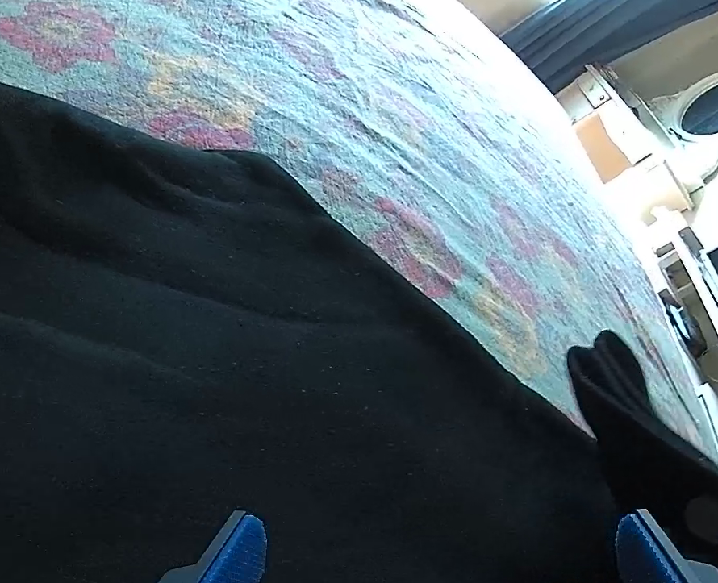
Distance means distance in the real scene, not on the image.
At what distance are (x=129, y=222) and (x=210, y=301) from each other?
0.040 metres

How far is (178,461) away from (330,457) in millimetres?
53

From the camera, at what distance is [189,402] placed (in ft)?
0.447

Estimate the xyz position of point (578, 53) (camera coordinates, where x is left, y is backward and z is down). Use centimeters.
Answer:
(-129.0, -268.0, -158.2)

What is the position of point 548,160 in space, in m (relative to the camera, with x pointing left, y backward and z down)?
(-0.317, -0.796, -0.237)

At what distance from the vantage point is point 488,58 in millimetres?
991

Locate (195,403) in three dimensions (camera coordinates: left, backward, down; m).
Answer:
(0.049, -0.138, 0.031)

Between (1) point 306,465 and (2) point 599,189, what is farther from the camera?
(2) point 599,189

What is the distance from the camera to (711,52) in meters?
2.422

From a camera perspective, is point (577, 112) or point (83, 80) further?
point (577, 112)

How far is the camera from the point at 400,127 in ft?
1.334

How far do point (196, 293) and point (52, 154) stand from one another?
0.244ft

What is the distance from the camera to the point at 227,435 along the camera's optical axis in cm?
13.9

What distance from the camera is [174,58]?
0.251 metres

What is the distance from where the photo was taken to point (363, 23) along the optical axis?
53.4cm

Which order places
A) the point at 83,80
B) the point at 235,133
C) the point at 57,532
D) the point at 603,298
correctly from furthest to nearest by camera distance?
the point at 603,298, the point at 235,133, the point at 83,80, the point at 57,532

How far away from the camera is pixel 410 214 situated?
0.322m

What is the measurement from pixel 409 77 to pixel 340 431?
0.459 metres

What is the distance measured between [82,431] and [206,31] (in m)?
0.282

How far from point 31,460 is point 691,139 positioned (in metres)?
3.082

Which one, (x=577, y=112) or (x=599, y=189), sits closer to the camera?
(x=599, y=189)

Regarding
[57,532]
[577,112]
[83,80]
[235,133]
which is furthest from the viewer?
[577,112]

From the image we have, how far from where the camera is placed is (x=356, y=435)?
169 mm
